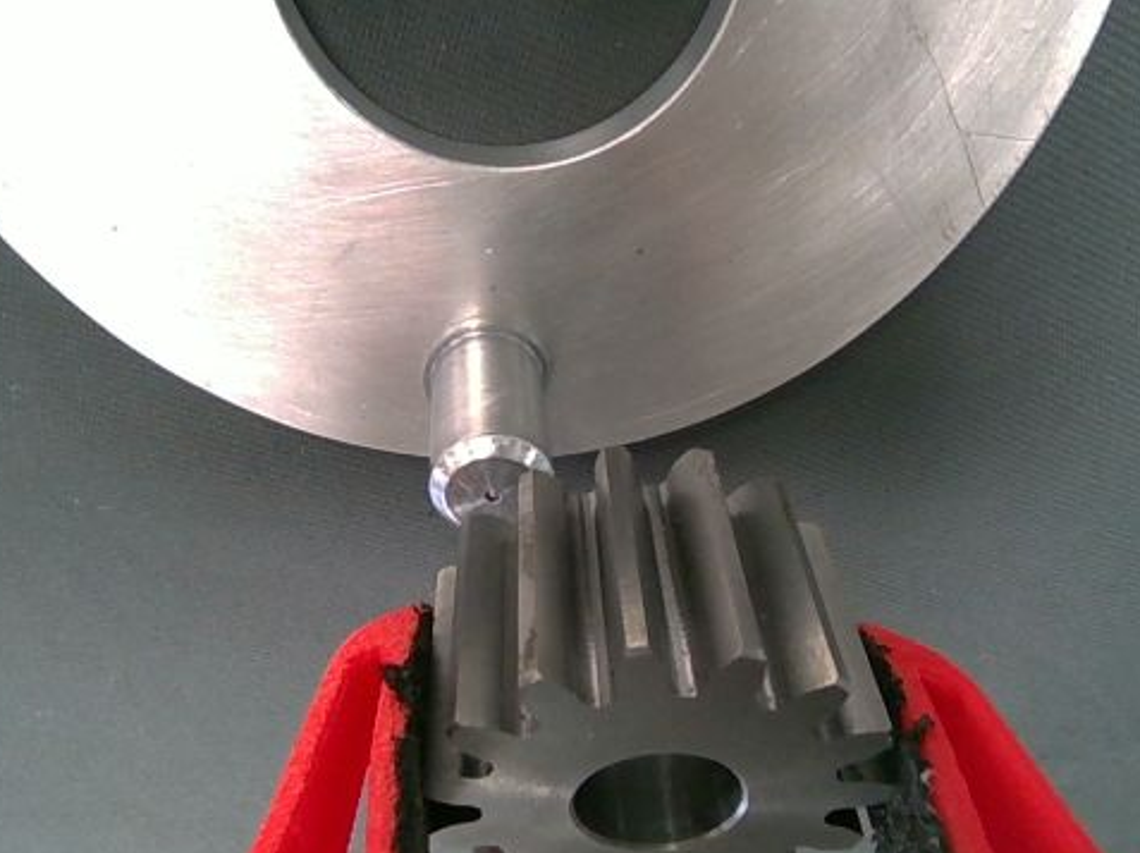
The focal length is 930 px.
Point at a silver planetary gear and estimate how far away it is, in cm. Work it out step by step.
Position in the image: (658, 708)
Edge pixels: (435, 672), (873, 684)
Size in pixels = sqrt((873 - 435)**2 + (684 - 672)**2) = 438 px
Physical size ~ 3.7 cm
Depth = focal length * physical size / size in pixels = 930 * 3.7 / 438 = 7.9 cm
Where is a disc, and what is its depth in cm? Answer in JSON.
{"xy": [72, 10], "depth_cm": 9.5}
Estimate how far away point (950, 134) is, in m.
0.111
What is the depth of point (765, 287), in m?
0.121
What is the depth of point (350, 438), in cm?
12.8
